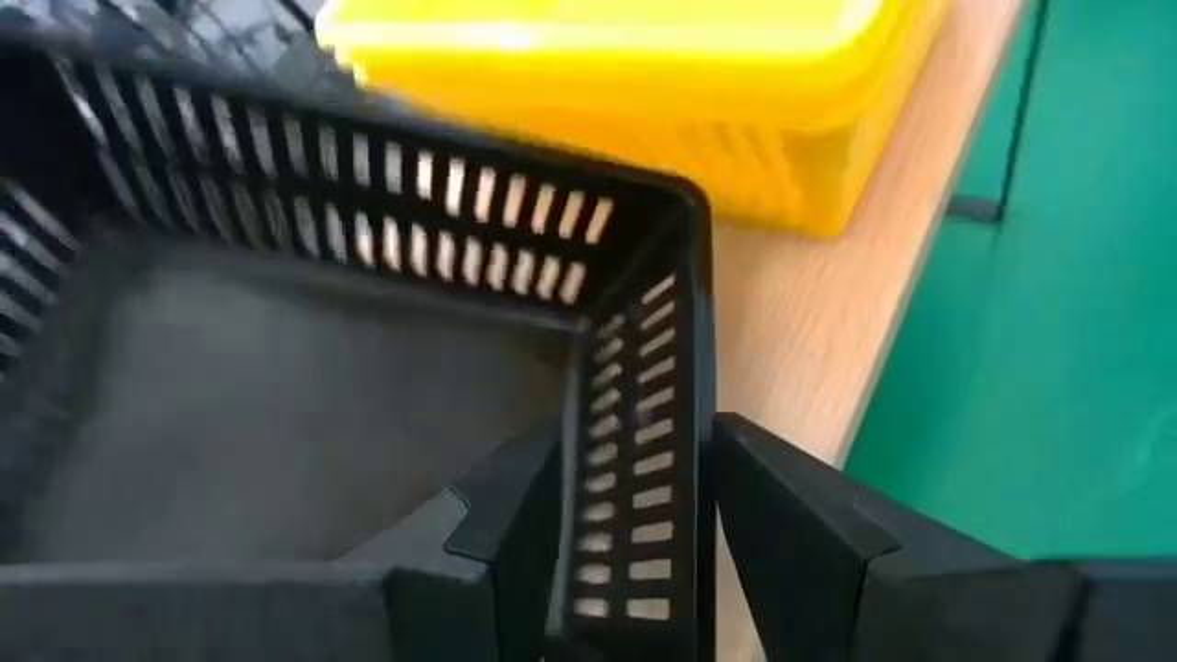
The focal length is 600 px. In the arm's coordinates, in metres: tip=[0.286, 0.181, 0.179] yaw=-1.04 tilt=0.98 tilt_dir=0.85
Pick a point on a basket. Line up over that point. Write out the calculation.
Basket: pixel (742, 94)
Where the gripper would land: (808, 589)
Gap right in the picture: about 0.031 m (as if seen from straight overhead; perspective puts the point's pixel left of the landing spot)
Gap up in the picture: about 0.053 m
Picture right, in the arm's axes = (cos(yaw), sin(yaw)) = (cos(-1.04), sin(-1.04)) = (0.506, -0.862)
Picture up, in the arm's axes = (-sin(yaw), cos(yaw)) = (0.862, 0.506)
Move = gap right * picture right + gap up * picture up = 0.031 * (0.506, -0.862) + 0.053 * (0.862, 0.506) = (0.061, 0.000) m
New position = tip + move = (0.286, 0.181) + (0.061, 0.000) = (0.347, 0.181) m
Distance to move = sqrt(0.061^2 + 0.000^2) = 0.061 m
Lined up before moving (within 0.02 m)? 0.061 >= 0.02, so no
